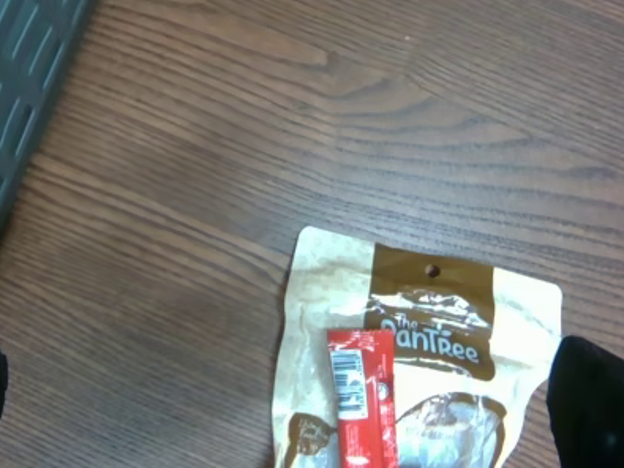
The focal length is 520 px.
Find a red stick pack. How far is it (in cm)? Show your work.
Position in the image: (359, 347)
Endpoints: (338, 399), (392, 398)
Span in pixels = sqrt((392 - 338)^2 + (399 - 398)^2) = 54 px
Actual span ≈ 2.7 cm
Depth = focal length * actual span / span in pixels = 520 * 2.7 / 54 = 26.0 cm
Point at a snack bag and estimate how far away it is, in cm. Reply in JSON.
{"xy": [473, 317], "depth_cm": 27.7}
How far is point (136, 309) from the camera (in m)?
0.289
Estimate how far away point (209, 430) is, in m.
0.283
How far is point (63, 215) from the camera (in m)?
0.294
